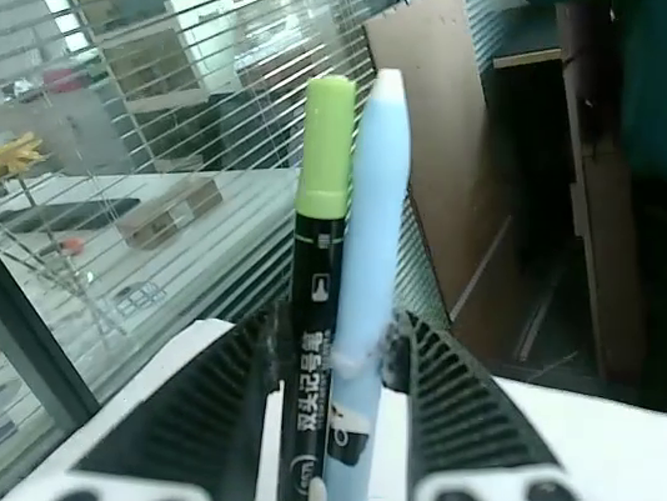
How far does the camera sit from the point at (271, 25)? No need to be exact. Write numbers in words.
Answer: One hundred one centimetres
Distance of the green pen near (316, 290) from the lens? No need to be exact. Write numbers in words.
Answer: Thirteen centimetres
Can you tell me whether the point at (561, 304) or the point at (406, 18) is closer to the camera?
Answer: The point at (406, 18)
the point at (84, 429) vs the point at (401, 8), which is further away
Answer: The point at (401, 8)
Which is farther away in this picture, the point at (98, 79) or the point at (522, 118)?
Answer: The point at (522, 118)
